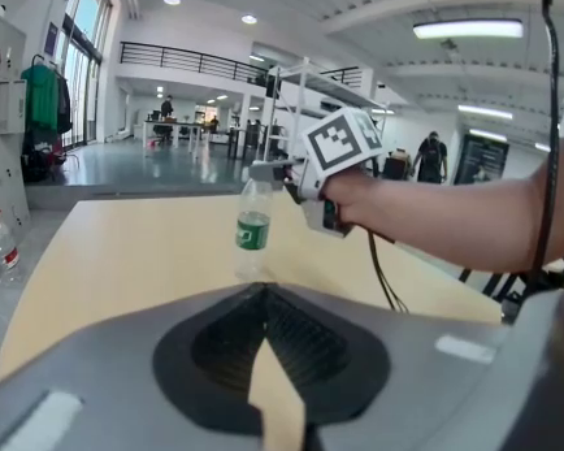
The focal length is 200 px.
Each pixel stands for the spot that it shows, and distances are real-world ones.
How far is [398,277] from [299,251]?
295 millimetres

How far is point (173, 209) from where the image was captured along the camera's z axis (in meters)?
0.63

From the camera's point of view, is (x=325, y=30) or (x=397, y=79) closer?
(x=325, y=30)

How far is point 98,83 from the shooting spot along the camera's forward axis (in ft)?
9.17

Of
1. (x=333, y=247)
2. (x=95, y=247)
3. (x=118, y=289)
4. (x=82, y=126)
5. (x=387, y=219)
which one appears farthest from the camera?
(x=82, y=126)

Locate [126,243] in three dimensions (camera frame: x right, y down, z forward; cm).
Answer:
(-38.7, 6.1, 41.1)

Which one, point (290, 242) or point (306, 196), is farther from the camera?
point (290, 242)

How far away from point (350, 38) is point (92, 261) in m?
3.83

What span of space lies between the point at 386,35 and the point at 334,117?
11.091 ft

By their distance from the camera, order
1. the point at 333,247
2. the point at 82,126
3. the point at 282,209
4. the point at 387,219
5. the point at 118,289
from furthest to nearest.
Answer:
1. the point at 82,126
2. the point at 282,209
3. the point at 333,247
4. the point at 118,289
5. the point at 387,219

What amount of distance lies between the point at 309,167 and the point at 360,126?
0.08 m

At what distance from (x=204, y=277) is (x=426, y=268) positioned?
670 millimetres

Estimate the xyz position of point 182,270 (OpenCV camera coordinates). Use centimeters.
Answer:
(-21.4, 10.6, 40.0)

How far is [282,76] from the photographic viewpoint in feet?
6.64

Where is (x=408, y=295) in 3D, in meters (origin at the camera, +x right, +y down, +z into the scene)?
(0.324, 0.188, 0.468)

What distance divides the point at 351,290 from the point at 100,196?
8.212 feet

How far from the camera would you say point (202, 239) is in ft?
1.72

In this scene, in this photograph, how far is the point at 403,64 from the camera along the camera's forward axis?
8.523 feet

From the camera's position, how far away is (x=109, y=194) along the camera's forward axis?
1725 mm

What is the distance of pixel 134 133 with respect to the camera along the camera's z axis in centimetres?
440.5

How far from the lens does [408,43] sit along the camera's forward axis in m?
1.91

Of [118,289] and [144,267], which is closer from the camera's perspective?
[118,289]

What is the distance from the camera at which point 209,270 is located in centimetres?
42.7
